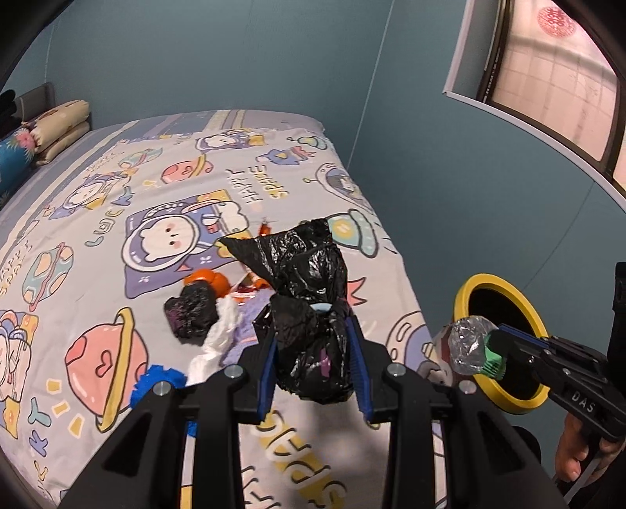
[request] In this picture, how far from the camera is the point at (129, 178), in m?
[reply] Depth: 0.529 metres.
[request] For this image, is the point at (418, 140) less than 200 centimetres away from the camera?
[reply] Yes.
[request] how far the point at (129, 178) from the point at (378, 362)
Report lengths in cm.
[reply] Around 78.6 centimetres, point to point.
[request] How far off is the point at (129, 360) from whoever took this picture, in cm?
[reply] The depth is 23.2 centimetres.
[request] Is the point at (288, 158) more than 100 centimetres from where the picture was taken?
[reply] No.
